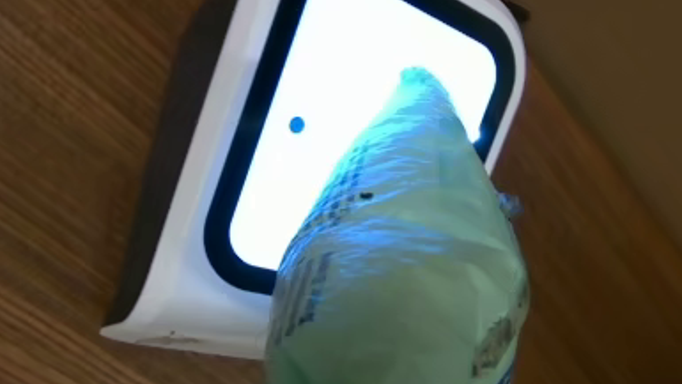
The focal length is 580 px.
Query: Depth estimate for the scanner at (277,108), please. Round it. Don't use digits.
Result: thirteen centimetres
Query: How far away from the viewer does the pale green bag at (408,287) sit? Round it. Don't use digits.
Result: seven centimetres
Query: How far does point (163,292) lie from the point of view of this shot? Round it. Don't use digits.
Result: thirteen centimetres
Query: Which one is more in the foreground, point (280,225) or point (0,39)?
Result: point (280,225)
Query: Distance from the pale green bag at (408,287) to point (279,138)? Round it. Don't use digits.
Result: seven centimetres
Query: Based on this photo, what's the distance between point (280,225) and point (220,112)? Round it. Don't use digits.
Result: three centimetres
Query: How far back from the lens is point (220,112)? Round it. Don't use digits.
Result: thirteen centimetres
